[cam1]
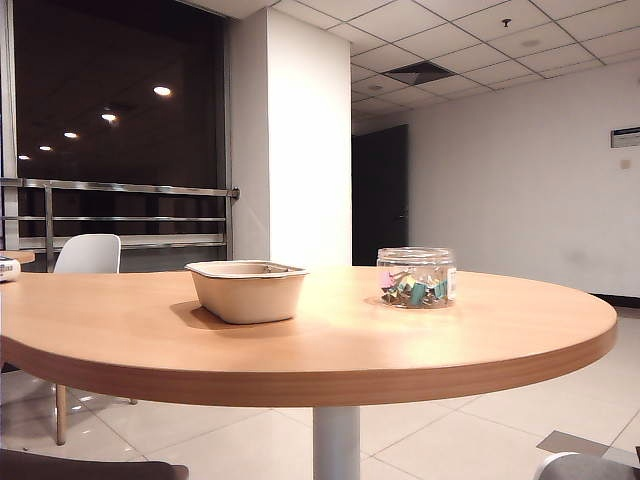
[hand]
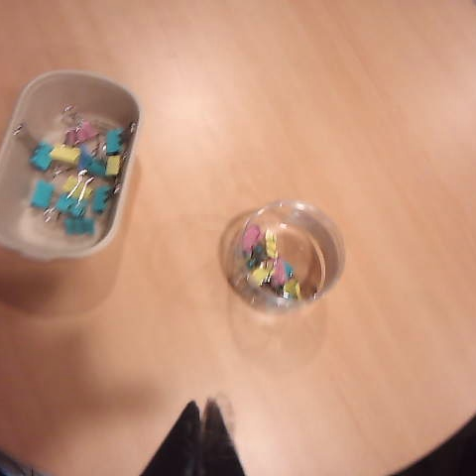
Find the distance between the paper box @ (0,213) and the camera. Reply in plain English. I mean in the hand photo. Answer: The camera is 401 millimeters from the paper box @ (0,213).
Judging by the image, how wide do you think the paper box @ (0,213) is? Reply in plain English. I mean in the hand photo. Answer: The paper box @ (0,213): about 115 millimeters.
